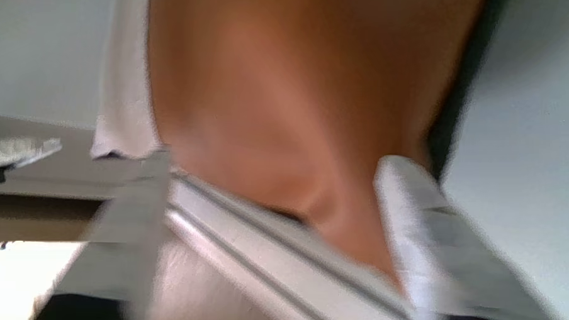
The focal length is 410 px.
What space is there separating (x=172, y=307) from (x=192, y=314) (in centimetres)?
6.3

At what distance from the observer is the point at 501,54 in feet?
0.701

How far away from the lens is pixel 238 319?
0.403 meters

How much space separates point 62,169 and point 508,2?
55.6 cm

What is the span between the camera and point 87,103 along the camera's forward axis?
21.52 inches

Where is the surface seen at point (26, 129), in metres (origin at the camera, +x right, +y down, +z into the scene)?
(-0.341, -0.041, 0.509)

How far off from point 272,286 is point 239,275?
54mm

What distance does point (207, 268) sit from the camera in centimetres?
45.3

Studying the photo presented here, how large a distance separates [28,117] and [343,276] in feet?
1.501

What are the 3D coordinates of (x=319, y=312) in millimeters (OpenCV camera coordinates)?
(25, 114, 304)

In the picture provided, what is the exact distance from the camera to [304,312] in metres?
0.315

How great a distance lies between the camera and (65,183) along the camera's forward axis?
1.863ft

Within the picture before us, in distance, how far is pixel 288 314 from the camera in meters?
0.334

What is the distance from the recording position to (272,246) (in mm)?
350

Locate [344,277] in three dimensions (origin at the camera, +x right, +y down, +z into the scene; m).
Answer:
(0.041, 0.081, 0.285)

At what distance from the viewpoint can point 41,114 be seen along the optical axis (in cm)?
51.5

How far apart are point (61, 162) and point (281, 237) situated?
389 millimetres
